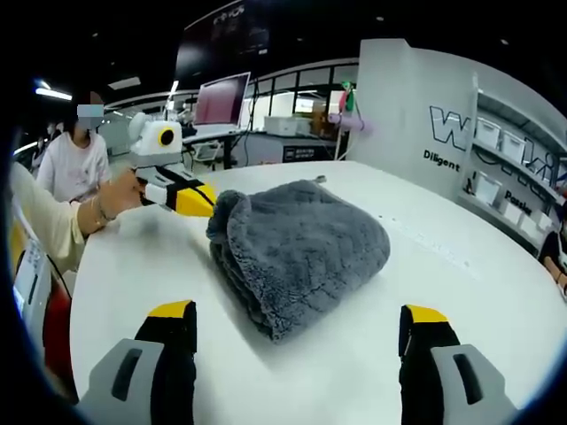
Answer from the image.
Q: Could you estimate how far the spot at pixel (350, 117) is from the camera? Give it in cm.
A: Maybe 199.9 centimetres.
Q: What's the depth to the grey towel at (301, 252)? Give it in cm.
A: 15.2 centimetres from the camera.
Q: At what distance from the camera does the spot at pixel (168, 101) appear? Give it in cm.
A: That's 423.4 centimetres.
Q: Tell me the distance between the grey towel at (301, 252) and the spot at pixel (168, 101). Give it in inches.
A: Around 279.4 inches, point to point.
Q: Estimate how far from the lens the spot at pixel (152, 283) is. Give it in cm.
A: About 16.9 centimetres.
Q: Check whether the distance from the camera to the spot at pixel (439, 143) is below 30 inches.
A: no
